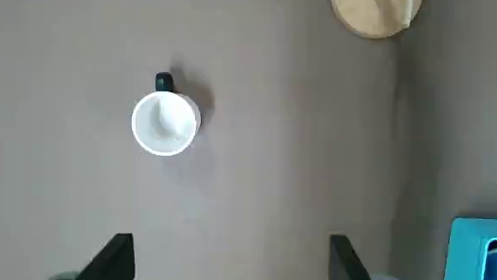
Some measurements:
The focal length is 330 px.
**For alignment with the mug at <165, 116>, how should the TCP move sideways and vertically in the tool frame, in mm?**
Left: 147 mm, then up: 24 mm

**I'd like the distance from the camera to the mug at <165, 116>. Use mm.**
575 mm

